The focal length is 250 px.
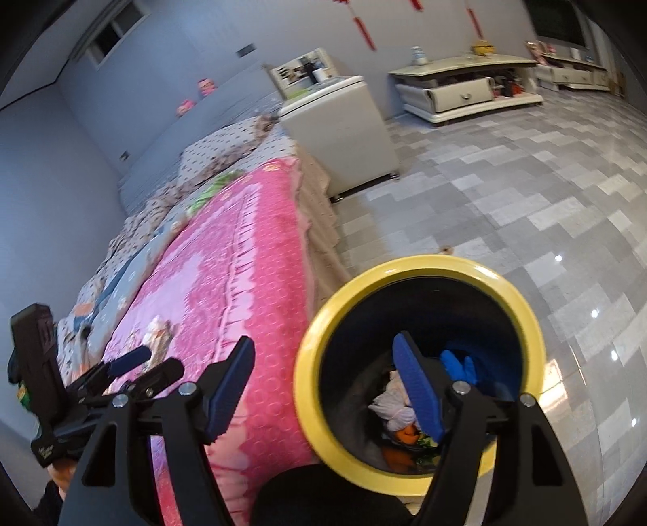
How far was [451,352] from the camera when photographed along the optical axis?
39.7cm

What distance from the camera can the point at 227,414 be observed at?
0.08 meters

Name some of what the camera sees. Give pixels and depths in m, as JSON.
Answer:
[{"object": "white tissue wad", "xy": [390, 405], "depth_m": 0.367}]

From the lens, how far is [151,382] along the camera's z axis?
0.441 ft

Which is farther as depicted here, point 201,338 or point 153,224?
point 153,224

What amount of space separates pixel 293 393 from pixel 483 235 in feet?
2.87

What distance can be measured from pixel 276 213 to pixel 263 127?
1379 millimetres

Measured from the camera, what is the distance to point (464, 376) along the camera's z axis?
0.36 m

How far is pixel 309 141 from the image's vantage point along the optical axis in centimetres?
109.0

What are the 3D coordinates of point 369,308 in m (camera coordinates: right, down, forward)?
(0.062, 0.044, 0.326)

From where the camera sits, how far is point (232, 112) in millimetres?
1563

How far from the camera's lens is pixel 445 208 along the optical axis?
96.1 centimetres

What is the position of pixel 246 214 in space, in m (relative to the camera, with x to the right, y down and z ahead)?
(-0.168, -0.135, 0.512)

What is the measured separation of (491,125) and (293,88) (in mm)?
1508

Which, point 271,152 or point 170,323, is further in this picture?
point 271,152

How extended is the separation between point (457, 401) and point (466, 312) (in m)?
0.27

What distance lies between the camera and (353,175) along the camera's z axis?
4.092 ft

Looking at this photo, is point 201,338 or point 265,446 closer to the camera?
point 265,446
